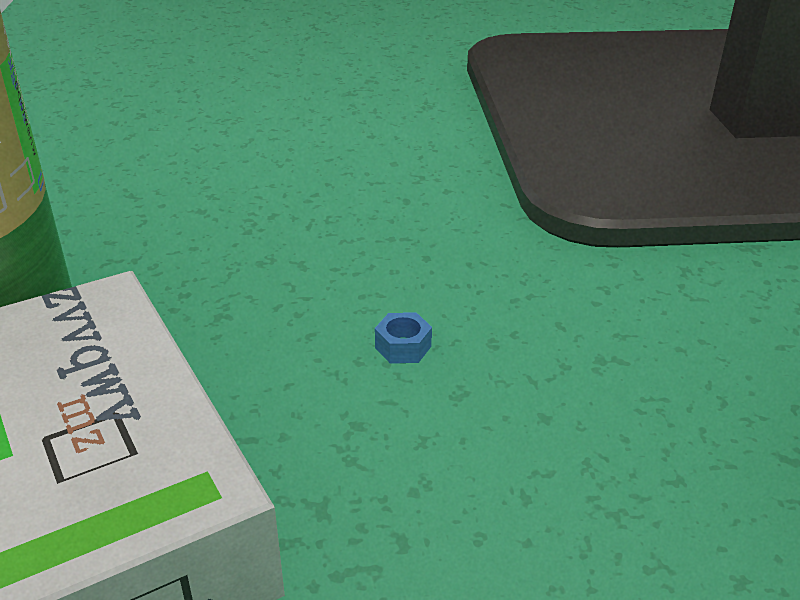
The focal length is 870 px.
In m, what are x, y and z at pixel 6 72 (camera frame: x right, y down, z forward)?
(-0.086, -0.049, 0.189)

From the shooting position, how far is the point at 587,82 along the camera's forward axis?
35.0cm

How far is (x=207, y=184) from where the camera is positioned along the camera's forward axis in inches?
11.77

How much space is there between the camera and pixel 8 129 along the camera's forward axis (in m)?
0.191

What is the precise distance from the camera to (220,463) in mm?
158

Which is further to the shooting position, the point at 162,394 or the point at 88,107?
the point at 88,107

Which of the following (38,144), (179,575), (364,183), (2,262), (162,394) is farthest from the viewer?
(38,144)

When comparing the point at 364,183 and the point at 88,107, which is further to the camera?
the point at 88,107

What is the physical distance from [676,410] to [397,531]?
0.077 meters

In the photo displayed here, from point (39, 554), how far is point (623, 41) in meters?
0.333

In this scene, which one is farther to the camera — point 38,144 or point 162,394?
point 38,144

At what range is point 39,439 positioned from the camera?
163 mm

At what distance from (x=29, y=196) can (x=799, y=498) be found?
0.185 metres

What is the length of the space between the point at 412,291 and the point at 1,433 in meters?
0.119

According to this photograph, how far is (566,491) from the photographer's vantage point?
189 mm

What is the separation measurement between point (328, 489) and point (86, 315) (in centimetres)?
6.6

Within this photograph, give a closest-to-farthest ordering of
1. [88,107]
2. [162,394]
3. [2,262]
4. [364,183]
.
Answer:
[162,394], [2,262], [364,183], [88,107]

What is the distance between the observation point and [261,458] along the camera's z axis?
19.6cm

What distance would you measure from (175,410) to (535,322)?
10.7cm

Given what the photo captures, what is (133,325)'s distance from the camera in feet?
0.626

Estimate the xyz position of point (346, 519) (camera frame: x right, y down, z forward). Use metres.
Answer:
(-0.011, 0.046, 0.182)

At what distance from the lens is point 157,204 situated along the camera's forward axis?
287 millimetres

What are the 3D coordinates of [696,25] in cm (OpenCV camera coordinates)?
(14.9, -13.8, 43.8)
